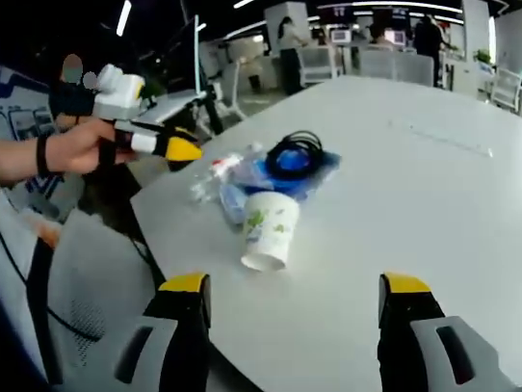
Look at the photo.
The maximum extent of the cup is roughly 9.7 centimetres.
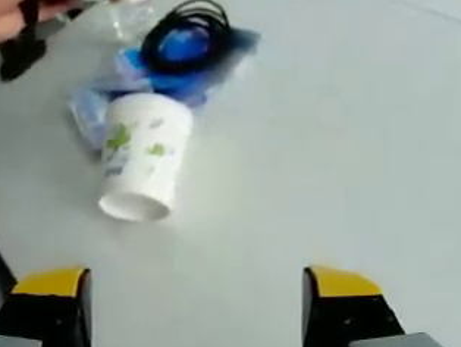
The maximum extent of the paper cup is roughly 9.8 centimetres.
